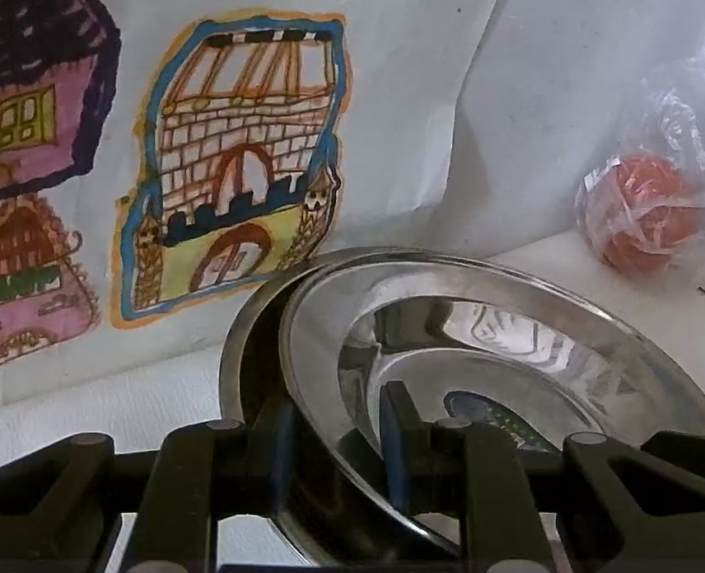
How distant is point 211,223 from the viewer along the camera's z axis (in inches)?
7.30

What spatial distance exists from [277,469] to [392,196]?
155mm

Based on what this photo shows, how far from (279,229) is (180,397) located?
0.065 meters

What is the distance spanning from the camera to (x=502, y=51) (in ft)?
0.796

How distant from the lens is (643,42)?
1.072 feet

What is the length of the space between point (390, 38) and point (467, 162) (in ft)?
0.301

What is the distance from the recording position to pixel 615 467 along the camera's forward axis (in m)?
0.085

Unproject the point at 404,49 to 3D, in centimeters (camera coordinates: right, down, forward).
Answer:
(1.9, -8.2, 20.3)

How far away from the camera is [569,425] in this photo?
0.195 metres

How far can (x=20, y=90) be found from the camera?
0.121m

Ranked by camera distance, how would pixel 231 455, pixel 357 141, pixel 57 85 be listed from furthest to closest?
pixel 357 141 > pixel 57 85 > pixel 231 455

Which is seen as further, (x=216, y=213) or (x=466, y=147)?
(x=466, y=147)

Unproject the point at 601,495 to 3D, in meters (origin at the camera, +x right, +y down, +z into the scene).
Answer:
(0.034, 0.029, 0.076)

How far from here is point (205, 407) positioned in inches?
7.63

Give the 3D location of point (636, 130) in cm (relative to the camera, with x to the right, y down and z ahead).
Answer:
(17.2, -9.2, 33.5)

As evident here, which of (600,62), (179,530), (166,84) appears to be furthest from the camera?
(600,62)

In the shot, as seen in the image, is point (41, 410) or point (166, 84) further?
point (41, 410)

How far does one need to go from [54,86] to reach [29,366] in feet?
0.287

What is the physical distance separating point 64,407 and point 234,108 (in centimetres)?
10.6

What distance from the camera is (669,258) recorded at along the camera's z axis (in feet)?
1.099

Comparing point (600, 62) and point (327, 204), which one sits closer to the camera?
point (327, 204)

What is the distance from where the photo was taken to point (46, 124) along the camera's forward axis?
132mm

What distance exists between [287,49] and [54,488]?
0.137m
